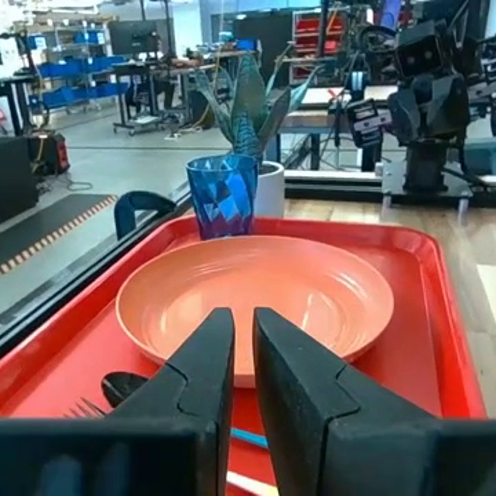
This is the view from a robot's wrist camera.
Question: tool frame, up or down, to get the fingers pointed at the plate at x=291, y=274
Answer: down

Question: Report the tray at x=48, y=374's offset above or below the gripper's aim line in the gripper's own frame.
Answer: 170 mm down

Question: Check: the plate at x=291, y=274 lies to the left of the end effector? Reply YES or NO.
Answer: NO

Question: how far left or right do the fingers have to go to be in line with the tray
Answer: 145 mm left

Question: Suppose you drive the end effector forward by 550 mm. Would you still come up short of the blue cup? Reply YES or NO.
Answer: NO

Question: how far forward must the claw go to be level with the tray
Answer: 221 mm

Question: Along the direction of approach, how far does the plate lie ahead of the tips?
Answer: 354 mm

